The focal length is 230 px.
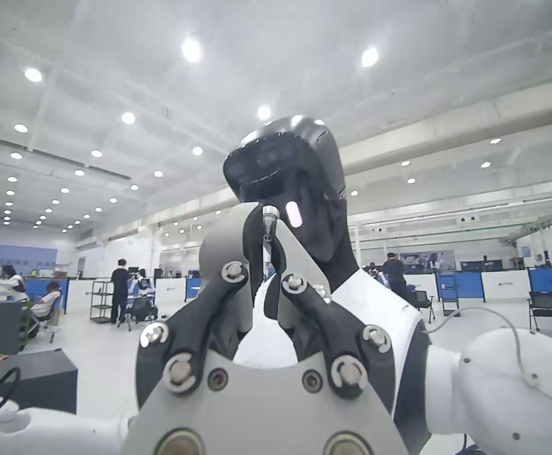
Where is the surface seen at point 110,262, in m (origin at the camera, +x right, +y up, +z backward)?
(-4.748, -0.997, -6.057)

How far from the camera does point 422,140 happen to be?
4098mm

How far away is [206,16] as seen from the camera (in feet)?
8.045

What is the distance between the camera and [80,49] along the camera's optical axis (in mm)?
2601

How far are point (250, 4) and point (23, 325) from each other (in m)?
5.135

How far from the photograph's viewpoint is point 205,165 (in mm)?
5241

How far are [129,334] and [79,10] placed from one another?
5.023 m

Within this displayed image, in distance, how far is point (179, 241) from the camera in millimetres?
6800

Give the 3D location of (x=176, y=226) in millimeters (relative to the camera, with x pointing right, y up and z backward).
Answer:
(-3135, 29, -6871)

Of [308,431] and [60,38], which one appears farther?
[60,38]

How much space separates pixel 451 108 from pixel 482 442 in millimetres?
5331

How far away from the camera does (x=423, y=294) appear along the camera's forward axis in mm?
4810

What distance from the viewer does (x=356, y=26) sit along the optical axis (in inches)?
105.32

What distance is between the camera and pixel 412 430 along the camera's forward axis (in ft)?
0.720

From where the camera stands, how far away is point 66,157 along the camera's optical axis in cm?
454.2

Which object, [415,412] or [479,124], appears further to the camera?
[479,124]

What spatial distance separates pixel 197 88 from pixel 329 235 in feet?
12.943

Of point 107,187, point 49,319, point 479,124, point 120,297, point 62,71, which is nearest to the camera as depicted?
point 62,71

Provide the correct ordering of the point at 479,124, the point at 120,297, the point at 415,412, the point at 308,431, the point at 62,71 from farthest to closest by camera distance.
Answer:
the point at 120,297 > the point at 479,124 > the point at 62,71 > the point at 415,412 > the point at 308,431

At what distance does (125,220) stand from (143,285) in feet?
9.040

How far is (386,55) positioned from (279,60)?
151.3cm

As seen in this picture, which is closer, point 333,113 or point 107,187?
point 333,113

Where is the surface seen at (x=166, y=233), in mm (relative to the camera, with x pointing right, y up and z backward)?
(-3497, -180, -6915)
